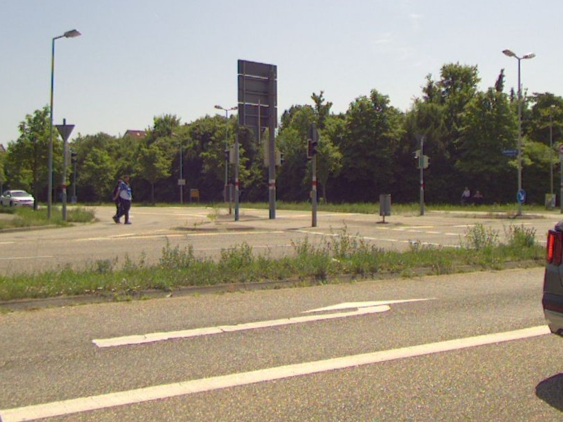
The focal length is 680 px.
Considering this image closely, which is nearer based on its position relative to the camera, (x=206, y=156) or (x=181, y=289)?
(x=181, y=289)

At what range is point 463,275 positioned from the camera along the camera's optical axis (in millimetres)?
10813

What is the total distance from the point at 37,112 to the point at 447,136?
3605 centimetres

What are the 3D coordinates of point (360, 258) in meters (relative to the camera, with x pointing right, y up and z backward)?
(1.26, -0.73, -11.18)

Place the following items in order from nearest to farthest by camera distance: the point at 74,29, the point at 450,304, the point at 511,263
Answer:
the point at 450,304 < the point at 511,263 < the point at 74,29

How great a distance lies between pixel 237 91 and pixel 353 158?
32.7m

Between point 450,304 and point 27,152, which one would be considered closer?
point 450,304

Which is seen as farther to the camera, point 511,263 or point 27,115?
point 27,115

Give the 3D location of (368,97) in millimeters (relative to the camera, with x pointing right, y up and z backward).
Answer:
(7954, 10115, -63169)

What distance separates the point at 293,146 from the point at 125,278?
65594 mm

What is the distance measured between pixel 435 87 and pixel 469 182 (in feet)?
40.3

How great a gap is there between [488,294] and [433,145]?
174 feet

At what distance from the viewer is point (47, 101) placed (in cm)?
4158

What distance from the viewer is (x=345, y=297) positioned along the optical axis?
28.3ft

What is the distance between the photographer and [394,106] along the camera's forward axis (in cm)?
6793

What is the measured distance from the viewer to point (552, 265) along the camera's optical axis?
17.3ft

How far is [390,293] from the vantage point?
9123 mm

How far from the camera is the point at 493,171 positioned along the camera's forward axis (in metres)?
59.4

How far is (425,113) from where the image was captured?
2480 inches

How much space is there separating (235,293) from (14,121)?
36884mm

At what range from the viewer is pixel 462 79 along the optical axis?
69.0 meters

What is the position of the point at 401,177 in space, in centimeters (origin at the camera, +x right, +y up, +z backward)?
(1060, 291, -6168)

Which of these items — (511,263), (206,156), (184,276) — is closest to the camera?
(184,276)
